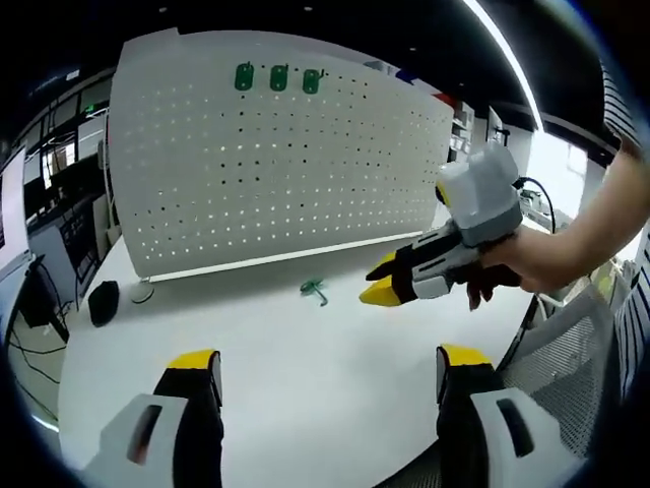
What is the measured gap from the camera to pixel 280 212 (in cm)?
35.5

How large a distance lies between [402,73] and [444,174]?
3.996 m

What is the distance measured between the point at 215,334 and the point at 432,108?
60.3cm

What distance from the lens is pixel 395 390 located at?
0.623ft

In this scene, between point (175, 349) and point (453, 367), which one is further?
point (175, 349)

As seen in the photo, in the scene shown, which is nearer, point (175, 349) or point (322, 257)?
point (175, 349)

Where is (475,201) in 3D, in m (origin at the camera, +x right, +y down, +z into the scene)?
(0.112, -0.036, 0.131)

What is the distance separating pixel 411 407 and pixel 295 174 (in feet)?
1.182

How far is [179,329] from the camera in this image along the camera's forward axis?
22.6 centimetres

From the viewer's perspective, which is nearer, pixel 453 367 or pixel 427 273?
pixel 453 367

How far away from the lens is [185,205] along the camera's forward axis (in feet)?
0.892

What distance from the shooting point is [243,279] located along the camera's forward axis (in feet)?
1.111

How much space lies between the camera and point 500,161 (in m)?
0.106

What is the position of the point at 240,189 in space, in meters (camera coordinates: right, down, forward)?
(-0.133, -0.093, 0.303)

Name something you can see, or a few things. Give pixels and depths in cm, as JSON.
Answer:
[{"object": "green hook assembly", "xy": [311, 291], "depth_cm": 32.9}, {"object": "white worktop", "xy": [304, 355], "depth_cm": 22.8}, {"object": "white pegboard", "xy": [274, 174], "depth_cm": 31.7}]

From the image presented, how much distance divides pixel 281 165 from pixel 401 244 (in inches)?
13.18

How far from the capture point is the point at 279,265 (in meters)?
0.382

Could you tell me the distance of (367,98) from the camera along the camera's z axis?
0.311 meters
